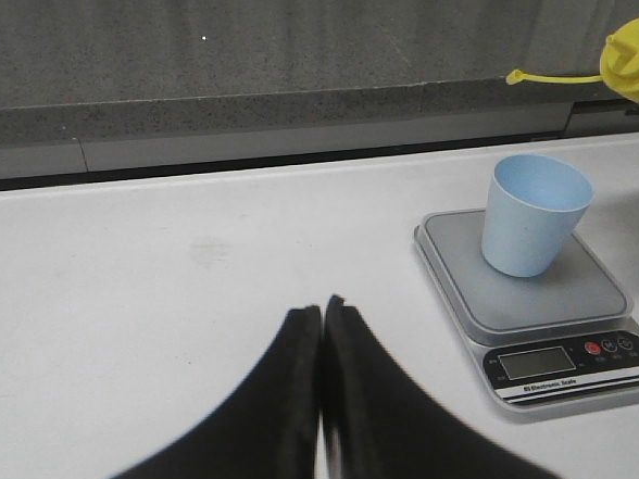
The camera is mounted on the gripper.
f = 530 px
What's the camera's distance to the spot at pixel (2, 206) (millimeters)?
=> 549 millimeters.
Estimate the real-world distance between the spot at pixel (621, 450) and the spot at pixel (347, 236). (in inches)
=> 11.2 inches.
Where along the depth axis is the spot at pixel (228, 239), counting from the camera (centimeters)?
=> 52.8 centimeters.
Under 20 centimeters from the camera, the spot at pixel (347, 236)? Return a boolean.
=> False
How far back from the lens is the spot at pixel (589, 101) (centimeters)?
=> 68.6 centimeters.
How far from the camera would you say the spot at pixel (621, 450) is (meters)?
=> 0.377 meters.
